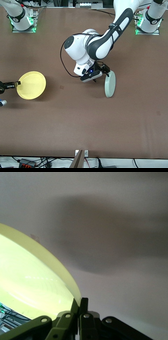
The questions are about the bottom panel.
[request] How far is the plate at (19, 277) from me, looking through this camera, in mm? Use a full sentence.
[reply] The estimated depth of the plate at (19, 277) from the camera is 189 mm.
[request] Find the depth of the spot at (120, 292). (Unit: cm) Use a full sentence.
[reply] The range from the camera to the spot at (120, 292) is 34.6 cm.
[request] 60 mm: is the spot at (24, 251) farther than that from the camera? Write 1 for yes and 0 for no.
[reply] 1
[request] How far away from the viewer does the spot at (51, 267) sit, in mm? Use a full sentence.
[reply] The distance between the lens and the spot at (51, 267) is 117 mm.
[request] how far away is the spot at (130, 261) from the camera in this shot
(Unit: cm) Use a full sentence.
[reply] The spot at (130, 261) has a depth from the camera of 27.5 cm.
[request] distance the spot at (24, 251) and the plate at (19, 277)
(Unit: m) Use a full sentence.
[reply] In the real scene, the spot at (24, 251) and the plate at (19, 277) are separated by 0.094 m, point to point.
